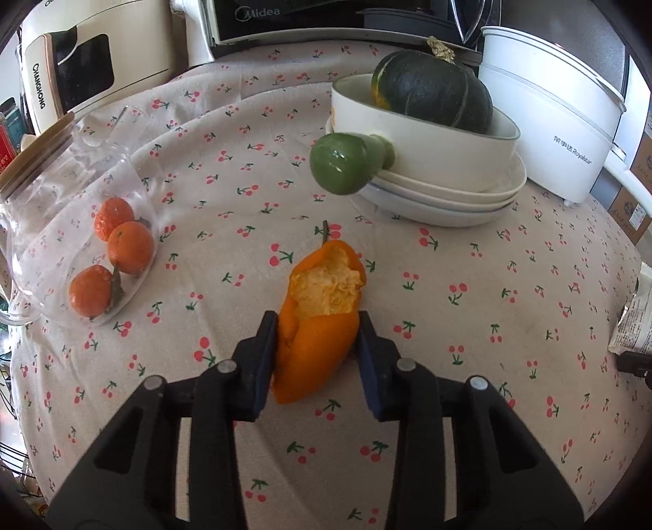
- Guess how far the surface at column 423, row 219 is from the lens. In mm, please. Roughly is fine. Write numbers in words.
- One hundred forty-nine millimetres
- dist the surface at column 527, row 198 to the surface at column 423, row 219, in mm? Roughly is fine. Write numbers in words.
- One hundred sixty-seven millimetres
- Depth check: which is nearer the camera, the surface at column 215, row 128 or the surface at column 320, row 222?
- The surface at column 320, row 222
